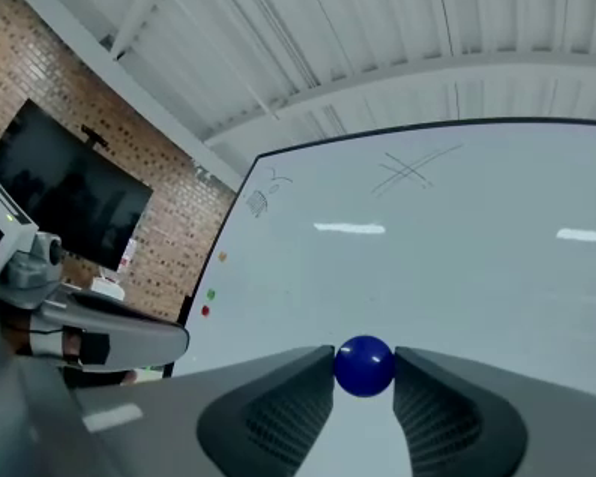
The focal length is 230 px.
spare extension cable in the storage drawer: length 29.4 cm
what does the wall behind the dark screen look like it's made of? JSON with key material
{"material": "brick"}

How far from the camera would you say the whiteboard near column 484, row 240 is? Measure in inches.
12.9

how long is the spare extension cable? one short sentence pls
The spare extension cable is 29.4 cm long.

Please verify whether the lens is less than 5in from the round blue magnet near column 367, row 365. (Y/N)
Y

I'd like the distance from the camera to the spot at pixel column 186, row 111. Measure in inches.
113.1

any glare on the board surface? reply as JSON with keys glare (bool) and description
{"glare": true, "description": "bright white light reflections on the board"}

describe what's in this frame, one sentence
A gripper holds a shiny dark blue ball between its two dark fingers in front of a big whiteboard with a few marker scribbles, with a brick wall, a dark screen and part of a robot arm on the left.

